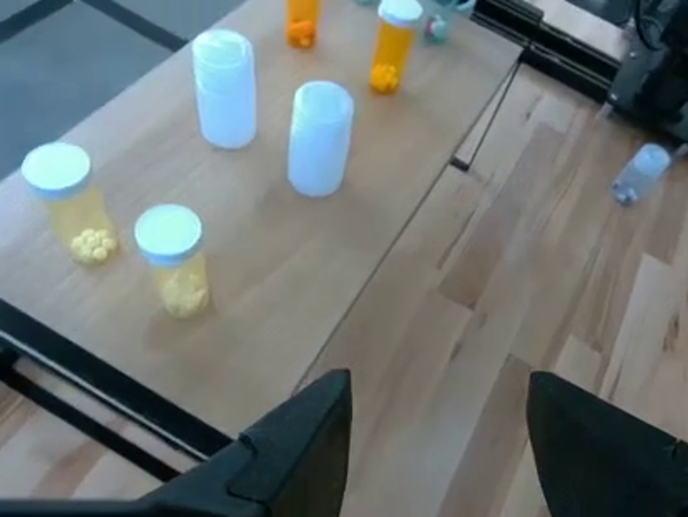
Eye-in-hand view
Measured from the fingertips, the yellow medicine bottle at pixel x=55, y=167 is 8.4in away.
